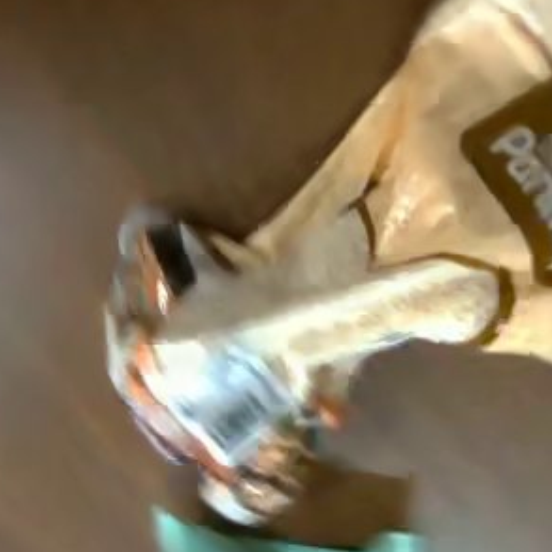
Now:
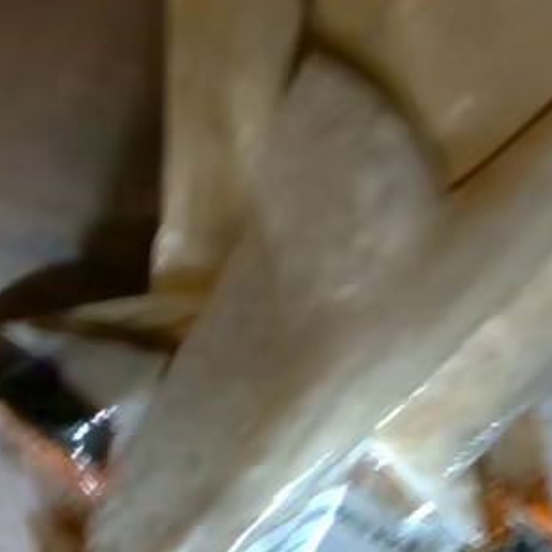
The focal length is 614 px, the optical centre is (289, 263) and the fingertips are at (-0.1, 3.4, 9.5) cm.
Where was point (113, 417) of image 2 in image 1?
[196, 285]
